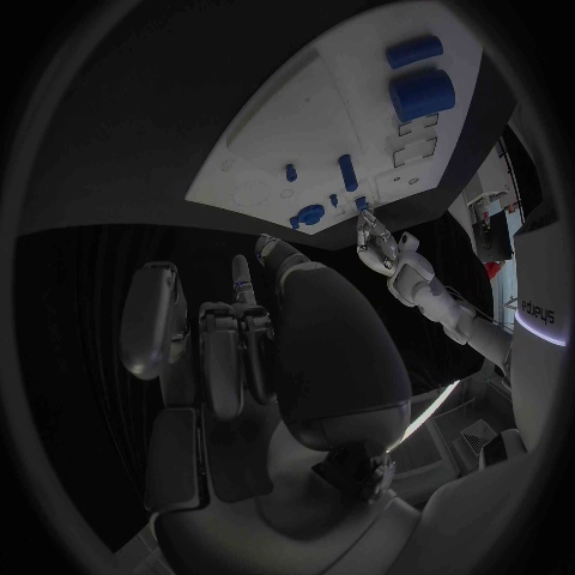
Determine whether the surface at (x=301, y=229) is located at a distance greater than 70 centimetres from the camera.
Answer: no
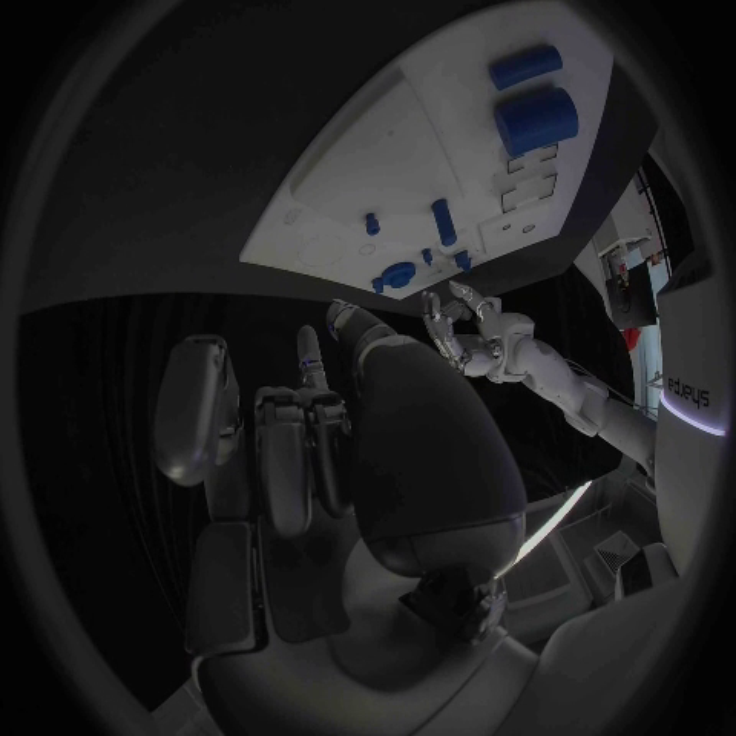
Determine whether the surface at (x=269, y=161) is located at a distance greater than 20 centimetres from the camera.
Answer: no
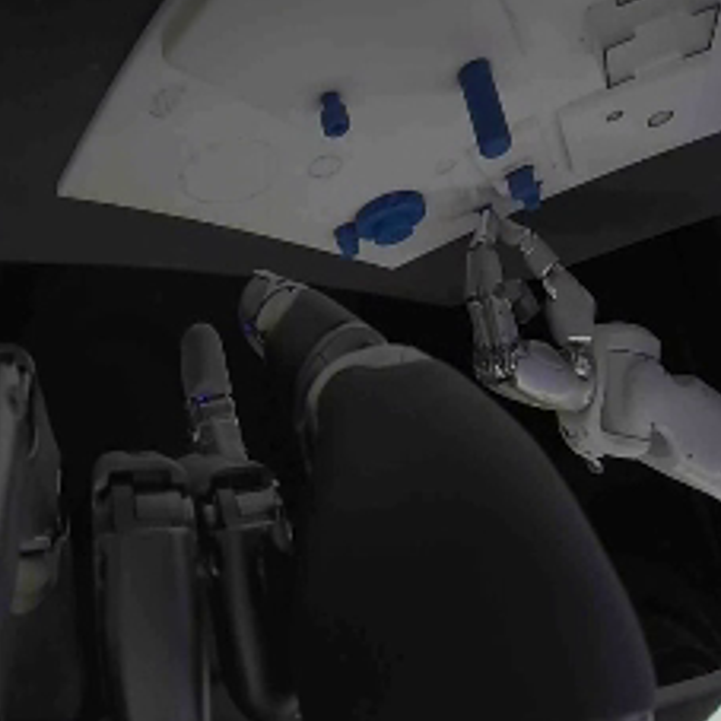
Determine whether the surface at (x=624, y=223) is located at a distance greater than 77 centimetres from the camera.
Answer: no
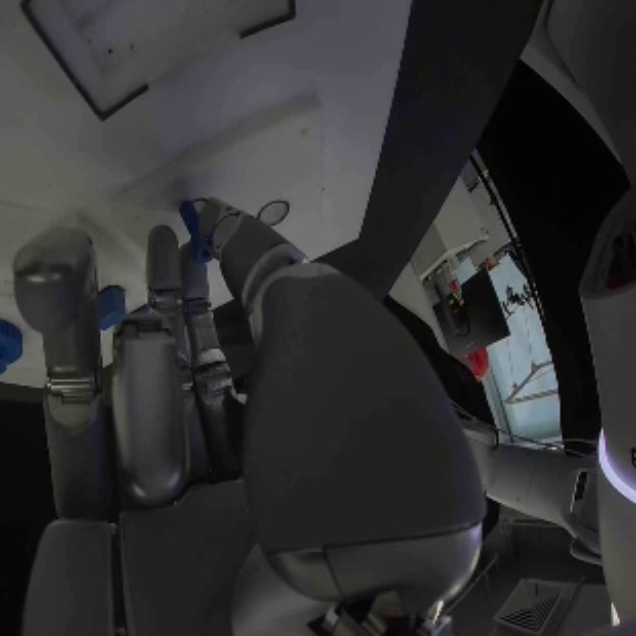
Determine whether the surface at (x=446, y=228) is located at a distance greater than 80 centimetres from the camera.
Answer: yes
